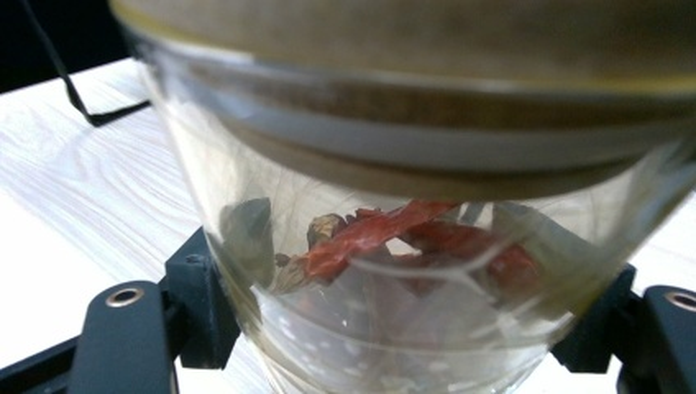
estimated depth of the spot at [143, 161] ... 15.1 in.
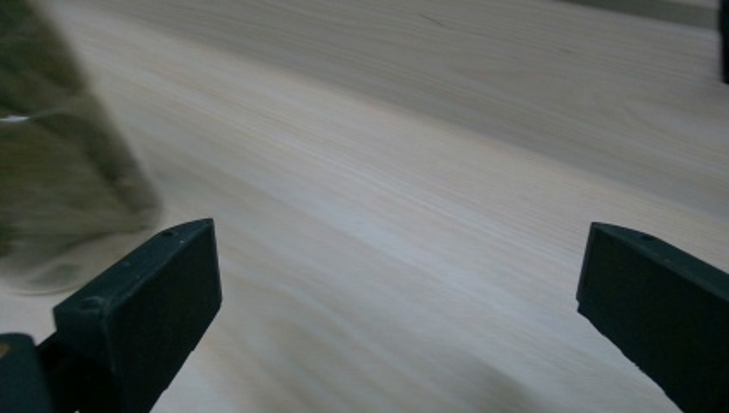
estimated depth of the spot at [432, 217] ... 6.0 in.
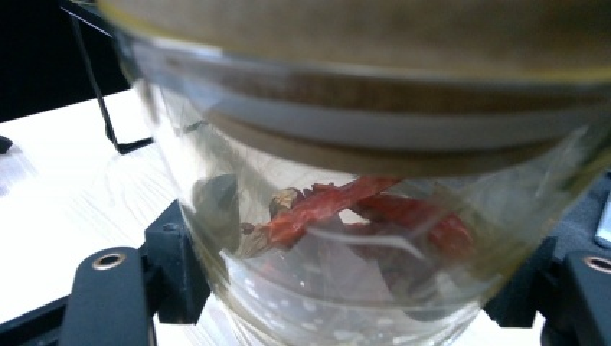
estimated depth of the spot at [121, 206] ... 16.0 in.
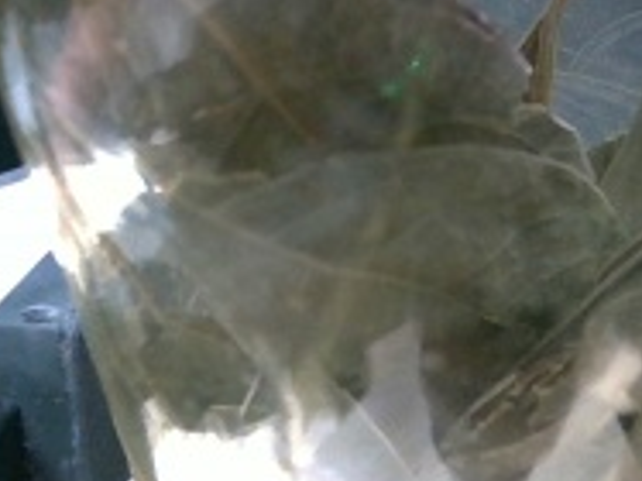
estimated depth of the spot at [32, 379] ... 2.9 in.
